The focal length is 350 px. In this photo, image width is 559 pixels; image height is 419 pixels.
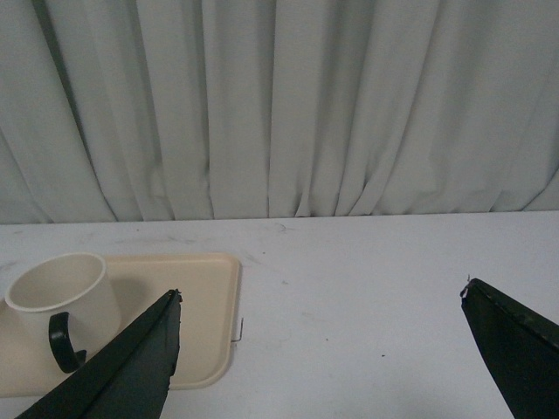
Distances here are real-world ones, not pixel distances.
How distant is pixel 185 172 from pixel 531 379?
54.9cm

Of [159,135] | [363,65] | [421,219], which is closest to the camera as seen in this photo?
[363,65]

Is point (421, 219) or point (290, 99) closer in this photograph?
point (290, 99)

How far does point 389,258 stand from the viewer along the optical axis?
547 millimetres

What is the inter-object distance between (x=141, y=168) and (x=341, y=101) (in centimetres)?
33.4

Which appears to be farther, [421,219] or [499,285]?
[421,219]

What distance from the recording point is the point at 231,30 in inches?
17.70

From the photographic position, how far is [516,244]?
57.5 cm

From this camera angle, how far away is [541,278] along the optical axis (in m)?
0.506

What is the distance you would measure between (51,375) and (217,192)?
0.343 m

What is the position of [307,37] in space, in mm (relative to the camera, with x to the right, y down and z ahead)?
(35, -231, 452)

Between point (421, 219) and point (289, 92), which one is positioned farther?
point (421, 219)

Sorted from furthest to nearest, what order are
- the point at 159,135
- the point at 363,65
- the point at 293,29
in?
the point at 159,135 > the point at 363,65 > the point at 293,29

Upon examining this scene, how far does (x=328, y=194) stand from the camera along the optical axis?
2.028 feet

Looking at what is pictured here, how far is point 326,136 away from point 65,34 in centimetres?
38.9

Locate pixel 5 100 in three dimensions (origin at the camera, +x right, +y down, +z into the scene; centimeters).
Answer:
(-38.7, -15.9, 48.6)

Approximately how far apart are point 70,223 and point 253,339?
0.447 meters

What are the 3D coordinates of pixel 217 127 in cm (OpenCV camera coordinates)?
(-9.4, -12.9, 52.3)

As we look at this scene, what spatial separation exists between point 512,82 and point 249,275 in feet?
1.568

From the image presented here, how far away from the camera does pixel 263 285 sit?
494 millimetres

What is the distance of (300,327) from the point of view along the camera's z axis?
16.83 inches

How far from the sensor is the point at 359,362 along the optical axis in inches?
15.17

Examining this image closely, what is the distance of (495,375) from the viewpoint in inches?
3.48
